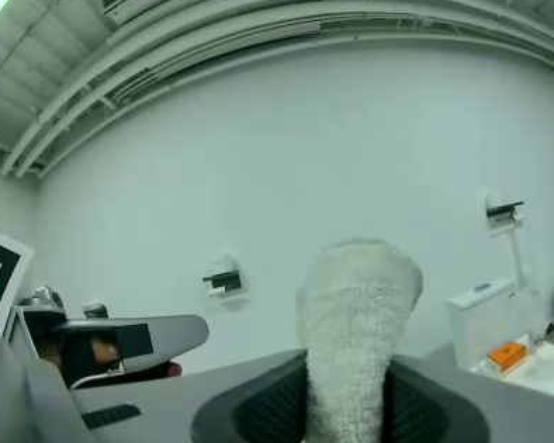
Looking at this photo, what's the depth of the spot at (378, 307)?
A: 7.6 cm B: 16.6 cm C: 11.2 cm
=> A
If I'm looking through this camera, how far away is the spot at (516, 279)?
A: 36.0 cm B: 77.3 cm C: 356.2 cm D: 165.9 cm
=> B
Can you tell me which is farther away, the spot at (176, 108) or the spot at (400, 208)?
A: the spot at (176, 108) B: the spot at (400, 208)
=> A
